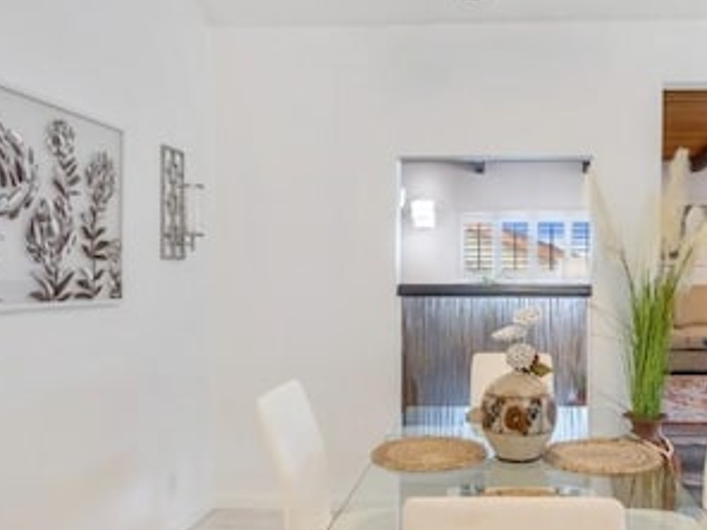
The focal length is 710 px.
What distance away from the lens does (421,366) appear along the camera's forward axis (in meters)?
3.78

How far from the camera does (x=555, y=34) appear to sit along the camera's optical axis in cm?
354

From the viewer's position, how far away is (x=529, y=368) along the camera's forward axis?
2.14 m

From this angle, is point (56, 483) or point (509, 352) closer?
point (509, 352)

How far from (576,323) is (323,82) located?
1.84m

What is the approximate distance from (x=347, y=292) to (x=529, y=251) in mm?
4241

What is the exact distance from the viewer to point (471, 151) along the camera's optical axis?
366 centimetres

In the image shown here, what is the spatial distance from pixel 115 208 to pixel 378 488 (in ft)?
5.59

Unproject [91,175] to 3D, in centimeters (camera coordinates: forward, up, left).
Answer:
(293, 34, 95)

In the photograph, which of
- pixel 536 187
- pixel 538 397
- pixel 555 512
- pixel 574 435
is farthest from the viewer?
pixel 536 187

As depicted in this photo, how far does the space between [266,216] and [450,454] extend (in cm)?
203

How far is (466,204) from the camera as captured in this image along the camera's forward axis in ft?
25.3

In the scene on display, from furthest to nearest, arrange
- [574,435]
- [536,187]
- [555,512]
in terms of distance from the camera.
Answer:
1. [536,187]
2. [574,435]
3. [555,512]

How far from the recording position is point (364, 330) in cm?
379

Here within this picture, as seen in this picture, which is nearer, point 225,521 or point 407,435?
point 407,435

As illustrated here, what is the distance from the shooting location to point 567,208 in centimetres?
749

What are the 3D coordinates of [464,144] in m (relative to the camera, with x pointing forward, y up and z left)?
(3.66, 0.63, -0.60)

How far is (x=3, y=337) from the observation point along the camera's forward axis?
8.16 feet

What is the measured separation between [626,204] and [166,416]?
245 cm

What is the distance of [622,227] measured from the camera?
11.4ft

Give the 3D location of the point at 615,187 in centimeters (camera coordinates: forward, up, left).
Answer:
(348, 40, -135)

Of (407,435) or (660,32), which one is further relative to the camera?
(660,32)

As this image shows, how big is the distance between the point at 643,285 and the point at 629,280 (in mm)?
88
